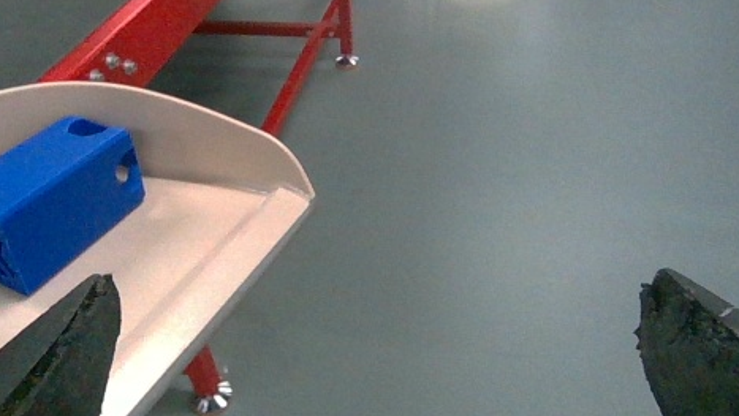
Query: What's the forward offset of the tray at x=225, y=234 from the fingertips along the tool axis?
Result: 175 mm
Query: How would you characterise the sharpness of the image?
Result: Slightly soft and grainy.
Query: In the left-right direction, how far is the tray at x=225, y=234 from the fingers?
Result: 55 mm to the left
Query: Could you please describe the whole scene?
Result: A pale tray with a raised, curved rim occupies the left side of the view and holds a blue block with holes in it. Red framework with metal feet stands on a grey floor that is otherwise mostly empty. Dark gripper fingers are visible at the lower left and right edges.
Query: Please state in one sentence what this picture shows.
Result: The picture shows a blue block with holes resting in a pale, curved-edged tray beside a red frame, above a plain grey floor.
